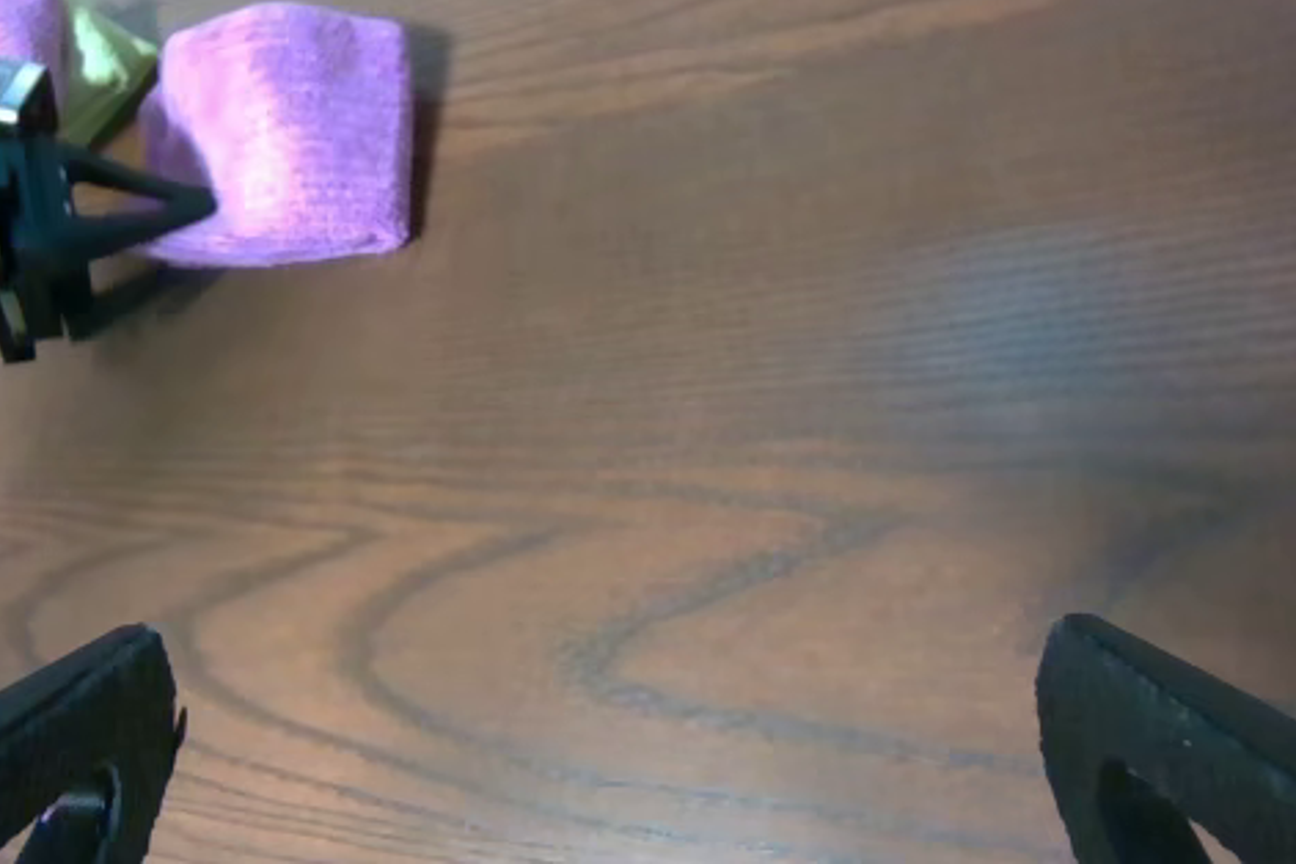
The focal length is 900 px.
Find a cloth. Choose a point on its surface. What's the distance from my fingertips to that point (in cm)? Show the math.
Where the fingertips would meet: pixel (587, 692), depth: about 9.5 cm
Cloth: pixel (276, 116), depth: about 38.6 cm
Ahead = object depth - fingertip depth = 38.6 - 9.5 = 29.1 cm
Right of the fingertips: about -13.5 cm
Down from the fingertips: about -14.2 cm
Distance = sqrt(ahead^2 + right^2 + down^2) = sqrt(29.1^2 + (-13.5)^2 + (-14.2)^2) = 35.1 cm
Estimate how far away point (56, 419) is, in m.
0.470
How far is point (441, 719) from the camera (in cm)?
29.8
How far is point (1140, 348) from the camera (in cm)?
24.9
